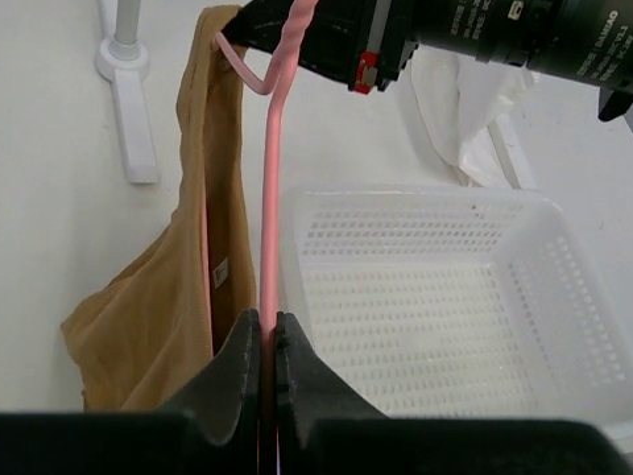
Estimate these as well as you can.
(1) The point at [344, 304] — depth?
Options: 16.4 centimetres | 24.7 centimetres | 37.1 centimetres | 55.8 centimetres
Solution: 55.8 centimetres
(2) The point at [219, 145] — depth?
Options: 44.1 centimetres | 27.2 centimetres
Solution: 27.2 centimetres
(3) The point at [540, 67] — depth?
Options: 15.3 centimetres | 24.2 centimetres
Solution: 24.2 centimetres
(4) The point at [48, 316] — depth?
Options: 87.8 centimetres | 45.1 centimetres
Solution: 45.1 centimetres
